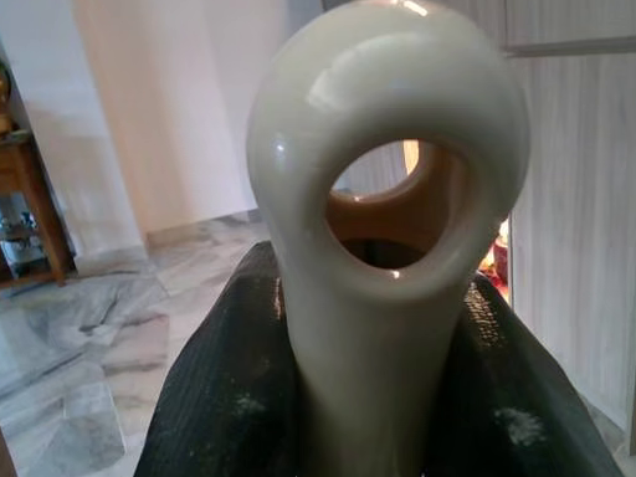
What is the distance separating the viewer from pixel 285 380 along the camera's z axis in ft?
0.205

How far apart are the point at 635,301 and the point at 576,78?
0.393 m

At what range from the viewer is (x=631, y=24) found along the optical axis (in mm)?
734

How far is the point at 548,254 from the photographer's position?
1.055 m

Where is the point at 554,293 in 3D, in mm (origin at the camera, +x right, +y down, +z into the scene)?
(502, 117, 1070)

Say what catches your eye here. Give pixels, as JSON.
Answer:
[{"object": "broom handle", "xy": [384, 240]}]

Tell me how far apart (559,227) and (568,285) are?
0.391ft

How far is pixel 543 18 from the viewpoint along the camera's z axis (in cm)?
89.7

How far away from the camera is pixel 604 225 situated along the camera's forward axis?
0.881 m

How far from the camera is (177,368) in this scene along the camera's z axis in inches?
2.82

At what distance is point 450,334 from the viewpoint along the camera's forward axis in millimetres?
62

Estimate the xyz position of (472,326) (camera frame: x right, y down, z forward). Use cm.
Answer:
(2.1, 1.2, 6.8)

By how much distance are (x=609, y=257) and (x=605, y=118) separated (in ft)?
0.804

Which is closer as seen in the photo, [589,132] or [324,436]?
[324,436]

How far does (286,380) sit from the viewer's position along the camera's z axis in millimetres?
62
